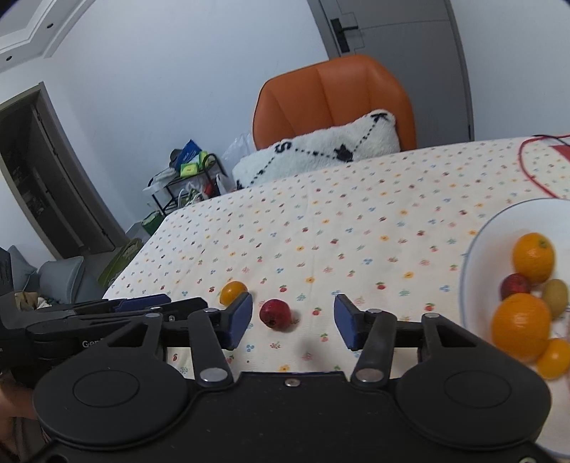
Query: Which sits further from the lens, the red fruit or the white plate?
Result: red fruit
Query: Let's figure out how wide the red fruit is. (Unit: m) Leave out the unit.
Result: 0.029
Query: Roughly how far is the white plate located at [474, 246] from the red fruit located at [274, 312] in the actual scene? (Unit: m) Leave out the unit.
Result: 0.154
